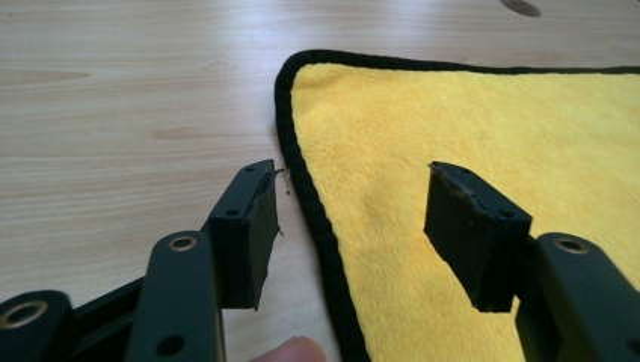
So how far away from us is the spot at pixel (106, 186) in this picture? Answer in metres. 0.146
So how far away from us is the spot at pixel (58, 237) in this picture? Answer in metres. 0.128
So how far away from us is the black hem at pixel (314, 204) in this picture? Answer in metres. 0.155
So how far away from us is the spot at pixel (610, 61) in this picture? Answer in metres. 0.323
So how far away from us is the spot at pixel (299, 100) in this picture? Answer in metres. 0.191
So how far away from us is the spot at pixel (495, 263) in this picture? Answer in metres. 0.075
